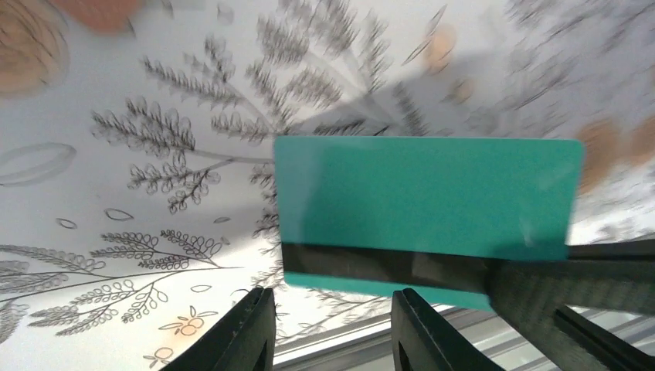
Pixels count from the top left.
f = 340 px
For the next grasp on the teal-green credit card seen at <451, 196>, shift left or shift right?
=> Right
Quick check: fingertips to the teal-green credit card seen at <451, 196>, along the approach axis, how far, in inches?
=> 0.7 inches
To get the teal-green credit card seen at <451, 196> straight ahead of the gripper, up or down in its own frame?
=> Up
